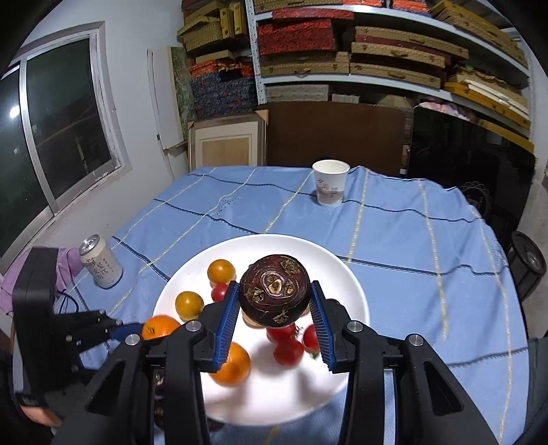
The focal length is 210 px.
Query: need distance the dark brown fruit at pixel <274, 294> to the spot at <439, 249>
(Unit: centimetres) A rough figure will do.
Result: 36 centimeters
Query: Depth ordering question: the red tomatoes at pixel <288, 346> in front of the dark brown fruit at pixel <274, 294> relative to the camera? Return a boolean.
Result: False
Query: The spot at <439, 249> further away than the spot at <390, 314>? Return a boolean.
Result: True
